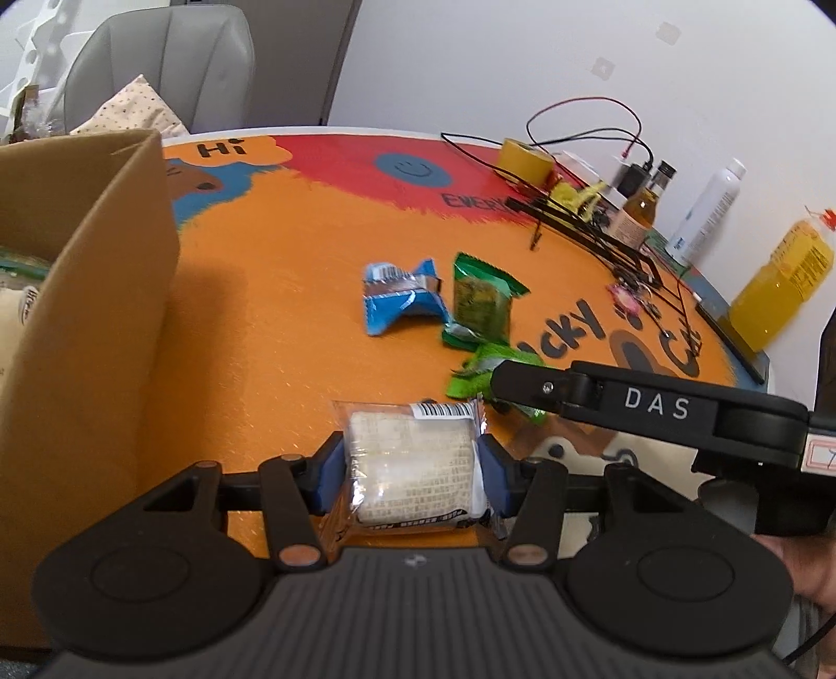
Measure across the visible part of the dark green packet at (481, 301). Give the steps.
Physical size: about 5.6 cm
Opposite edges: (463, 348), (495, 267)
Size in pixels = sqrt((495 - 463)^2 + (348 - 267)^2) = 87 px
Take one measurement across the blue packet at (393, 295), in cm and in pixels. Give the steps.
Physical size: about 4.9 cm
Opposite edges: (364, 301), (440, 287)
Size in pixels = sqrt((440 - 364)^2 + (301 - 287)^2) = 77 px
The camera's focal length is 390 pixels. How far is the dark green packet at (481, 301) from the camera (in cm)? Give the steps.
Depth = focal length * physical size / size in pixels = 390 * 5.6 / 87 = 25.1 cm
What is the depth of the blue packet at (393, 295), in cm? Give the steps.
Depth = focal length * physical size / size in pixels = 390 * 4.9 / 77 = 24.8 cm
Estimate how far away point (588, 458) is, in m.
0.23
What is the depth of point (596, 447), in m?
0.23
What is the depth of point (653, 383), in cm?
10.7
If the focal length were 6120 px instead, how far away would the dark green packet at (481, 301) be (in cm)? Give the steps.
Depth = focal length * physical size / size in pixels = 6120 * 5.6 / 87 = 393.9 cm
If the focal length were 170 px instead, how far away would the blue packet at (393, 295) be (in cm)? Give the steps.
Depth = focal length * physical size / size in pixels = 170 * 4.9 / 77 = 10.8 cm
